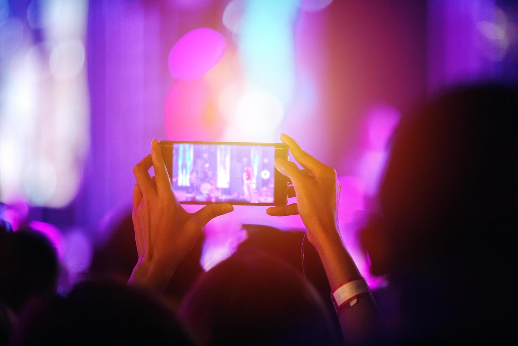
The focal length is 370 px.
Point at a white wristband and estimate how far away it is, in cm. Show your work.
Location: (349, 292)
Endpoints: (333, 302), (365, 282)
Span in the image = sqrt((365 - 333)**2 + (302 - 282)**2) = 38 px
True span ~ 5.0 cm
Distance from the camera = focal length * true span / span in the image = 370 * 5.0 / 38 = 48.7 cm
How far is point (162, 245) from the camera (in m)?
0.56
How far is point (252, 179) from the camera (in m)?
0.70
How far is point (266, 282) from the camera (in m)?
0.42
